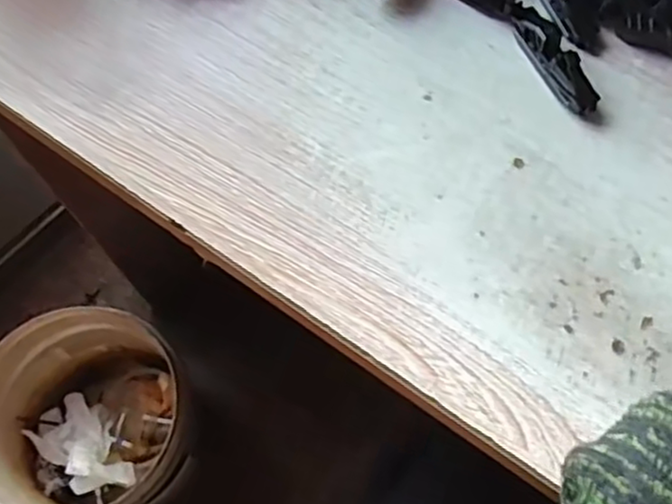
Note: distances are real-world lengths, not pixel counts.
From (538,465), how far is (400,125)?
0.198m

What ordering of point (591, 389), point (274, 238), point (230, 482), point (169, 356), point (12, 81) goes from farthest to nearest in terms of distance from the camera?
1. point (230, 482)
2. point (169, 356)
3. point (12, 81)
4. point (274, 238)
5. point (591, 389)

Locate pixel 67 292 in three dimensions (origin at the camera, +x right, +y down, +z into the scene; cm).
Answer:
(-45.0, 6.8, 120.7)

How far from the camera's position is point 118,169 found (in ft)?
1.323

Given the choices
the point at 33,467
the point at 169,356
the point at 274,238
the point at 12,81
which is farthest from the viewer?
the point at 33,467

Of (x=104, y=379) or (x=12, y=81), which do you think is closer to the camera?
(x=12, y=81)

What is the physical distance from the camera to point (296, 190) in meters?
0.392

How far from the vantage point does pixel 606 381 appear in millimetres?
344

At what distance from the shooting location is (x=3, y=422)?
92.3cm

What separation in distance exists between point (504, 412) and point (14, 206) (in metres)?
1.234

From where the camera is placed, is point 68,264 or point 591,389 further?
point 68,264

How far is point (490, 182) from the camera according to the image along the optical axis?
0.390 metres

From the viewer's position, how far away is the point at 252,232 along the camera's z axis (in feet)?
1.259

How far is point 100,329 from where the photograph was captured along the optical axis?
3.330 ft

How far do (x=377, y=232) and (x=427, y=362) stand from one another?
2.99 inches

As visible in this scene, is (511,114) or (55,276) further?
(55,276)

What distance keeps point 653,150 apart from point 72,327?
80.6 centimetres

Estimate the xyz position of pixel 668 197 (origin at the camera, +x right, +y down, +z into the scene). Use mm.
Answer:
(182, -30, 382)

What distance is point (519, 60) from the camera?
417mm

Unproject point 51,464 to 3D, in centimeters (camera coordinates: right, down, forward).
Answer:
(-37.8, 28.3, 95.6)

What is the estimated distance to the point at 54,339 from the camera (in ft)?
3.144

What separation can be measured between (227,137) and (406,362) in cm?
16.6

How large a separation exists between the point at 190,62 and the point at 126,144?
0.216ft
